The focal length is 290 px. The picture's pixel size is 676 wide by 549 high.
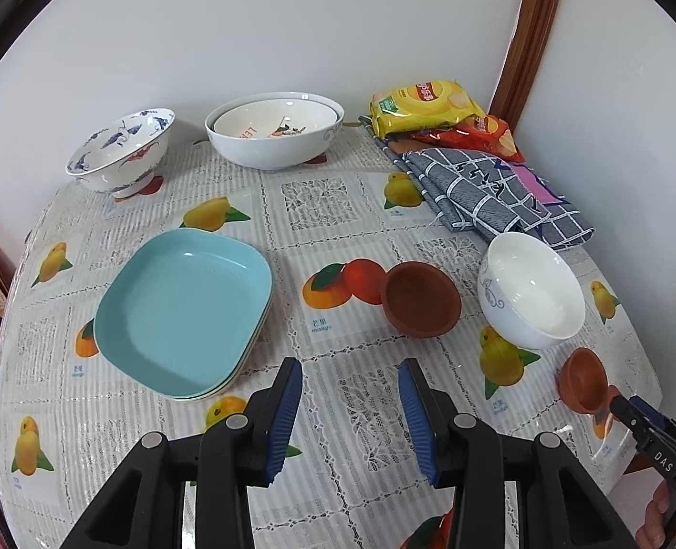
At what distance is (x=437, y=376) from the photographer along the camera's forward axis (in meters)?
0.224

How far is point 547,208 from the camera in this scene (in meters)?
0.356

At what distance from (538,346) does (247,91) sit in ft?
1.769

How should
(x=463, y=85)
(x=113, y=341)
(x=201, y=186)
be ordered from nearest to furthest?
1. (x=113, y=341)
2. (x=201, y=186)
3. (x=463, y=85)

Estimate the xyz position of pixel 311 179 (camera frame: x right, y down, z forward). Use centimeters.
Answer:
(-3.3, -12.0, 35.5)

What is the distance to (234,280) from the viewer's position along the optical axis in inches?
9.76

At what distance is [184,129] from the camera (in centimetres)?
41.8

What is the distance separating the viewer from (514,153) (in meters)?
0.410

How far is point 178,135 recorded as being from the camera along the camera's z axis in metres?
0.419

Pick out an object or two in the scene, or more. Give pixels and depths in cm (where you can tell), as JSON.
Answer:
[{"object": "small brown clay bowl", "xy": [583, 380], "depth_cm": 21.2}, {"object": "white bowl", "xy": [531, 288], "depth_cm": 26.7}, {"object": "folded grey checked cloth", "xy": [489, 194]}, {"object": "blue-patterned bowl", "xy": [120, 150], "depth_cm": 35.3}]

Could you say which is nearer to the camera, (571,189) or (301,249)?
(301,249)

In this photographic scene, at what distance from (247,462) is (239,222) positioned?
0.924 feet

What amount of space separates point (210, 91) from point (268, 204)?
0.270m

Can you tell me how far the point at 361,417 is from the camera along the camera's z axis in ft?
0.654

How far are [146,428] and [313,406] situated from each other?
13.9cm

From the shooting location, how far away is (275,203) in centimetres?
33.3

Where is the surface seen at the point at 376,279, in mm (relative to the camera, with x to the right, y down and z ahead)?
(37, 5, 279)

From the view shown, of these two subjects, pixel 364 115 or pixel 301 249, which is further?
pixel 364 115
